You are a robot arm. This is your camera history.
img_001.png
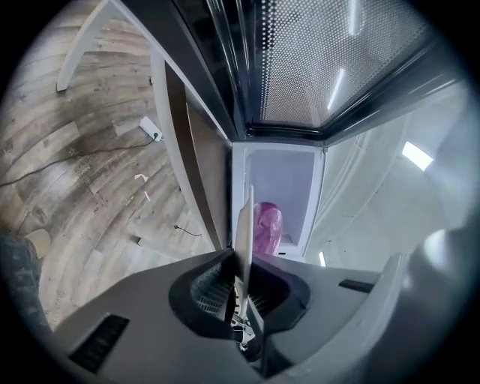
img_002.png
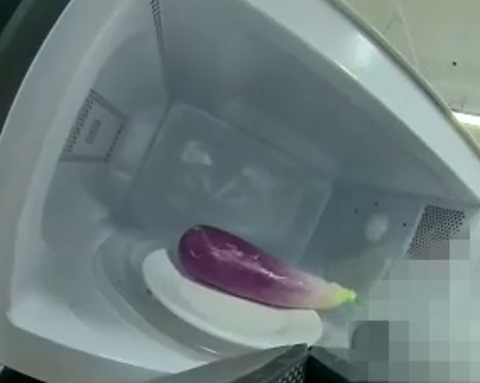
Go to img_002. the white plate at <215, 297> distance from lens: 182 millimetres
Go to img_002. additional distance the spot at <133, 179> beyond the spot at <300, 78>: 190 millimetres
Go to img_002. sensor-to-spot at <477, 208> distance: 156 millimetres
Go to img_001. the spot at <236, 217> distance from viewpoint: 307 millimetres
